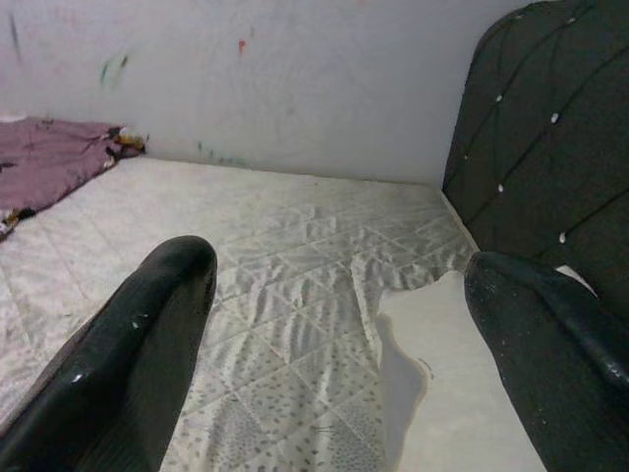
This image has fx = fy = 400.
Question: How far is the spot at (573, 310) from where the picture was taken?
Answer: Roughly 6.8 cm from the viewpoint.

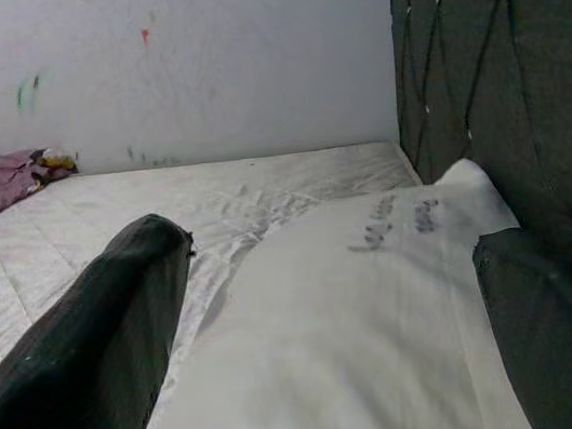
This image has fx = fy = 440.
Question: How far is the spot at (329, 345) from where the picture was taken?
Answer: Roughly 26.3 cm from the viewpoint.

